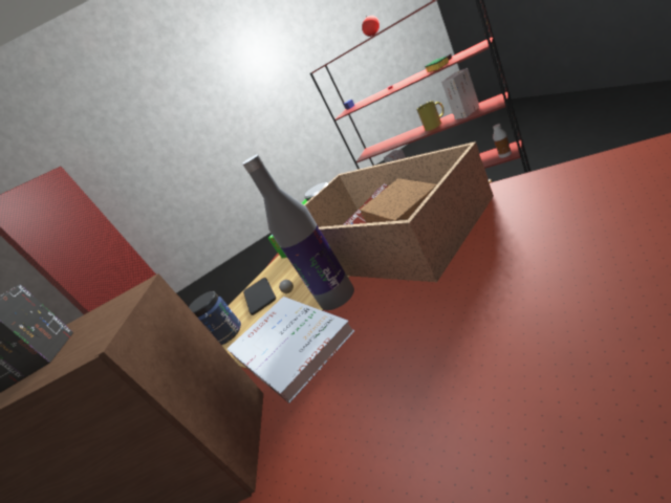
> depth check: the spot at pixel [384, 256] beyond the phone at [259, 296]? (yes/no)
No
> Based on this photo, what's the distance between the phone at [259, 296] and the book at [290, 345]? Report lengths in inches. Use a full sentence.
The distance separating the phone at [259, 296] and the book at [290, 345] is roughly 11.0 in.
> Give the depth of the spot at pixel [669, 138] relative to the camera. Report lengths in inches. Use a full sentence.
The spot at pixel [669, 138] appears at a camera distance of 24.2 in.
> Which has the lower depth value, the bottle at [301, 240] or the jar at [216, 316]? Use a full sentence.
Checking the bottle at [301, 240] against the jar at [216, 316], the one with less depth is the bottle.
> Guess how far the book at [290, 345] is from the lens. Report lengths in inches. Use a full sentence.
Looking through the camera, the book at [290, 345] is about 24.0 in away.
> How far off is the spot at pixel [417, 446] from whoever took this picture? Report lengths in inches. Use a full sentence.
In this image, the depth of the spot at pixel [417, 446] is roughly 15.4 in.
